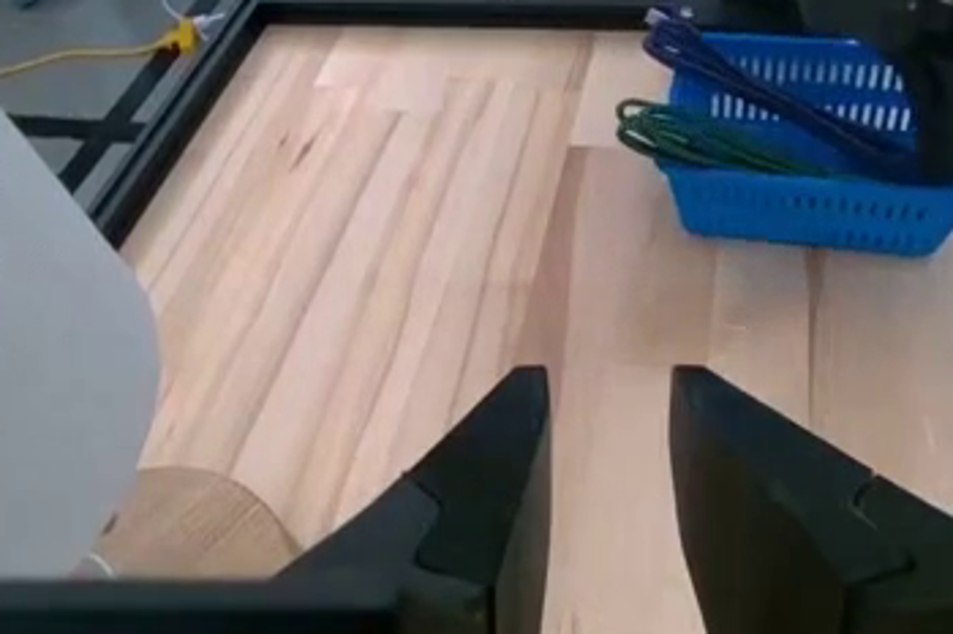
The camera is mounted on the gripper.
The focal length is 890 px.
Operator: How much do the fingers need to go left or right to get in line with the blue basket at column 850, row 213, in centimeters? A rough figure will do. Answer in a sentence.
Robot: To line the gripper up with the blue basket at column 850, row 213, it needs to move 14cm to the right.
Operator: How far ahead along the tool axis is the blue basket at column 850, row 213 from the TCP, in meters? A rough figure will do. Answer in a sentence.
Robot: Counting only the direction the gripper points, the blue basket at column 850, row 213 is ahead of the jaw tips by 0.31m.
